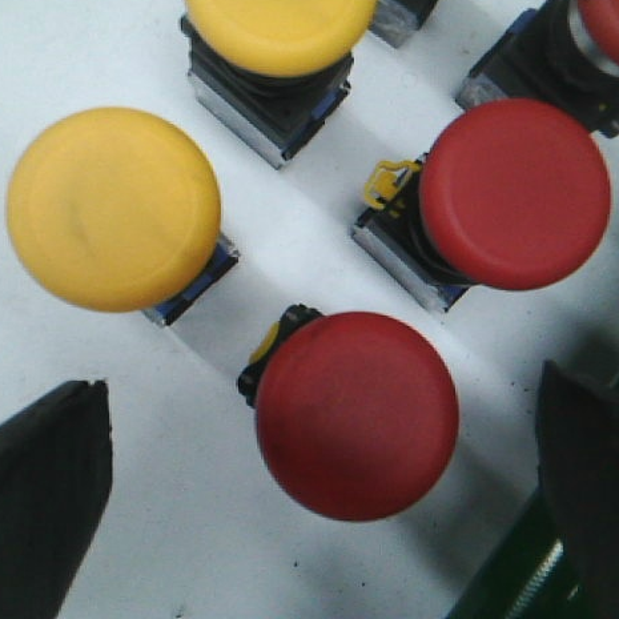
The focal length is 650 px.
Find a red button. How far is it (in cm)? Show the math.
Pixel: (356, 405)
Edge pixels: (356, 313), (356, 519)
Apparent size = 519 - 313 = 206 px
True size: about 3.7 cm
Depth = focal length * true size / apparent size = 650 * 3.7 / 206 = 11.7 cm
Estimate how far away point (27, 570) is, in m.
0.080
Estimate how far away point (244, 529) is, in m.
0.188
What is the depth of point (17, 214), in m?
0.117
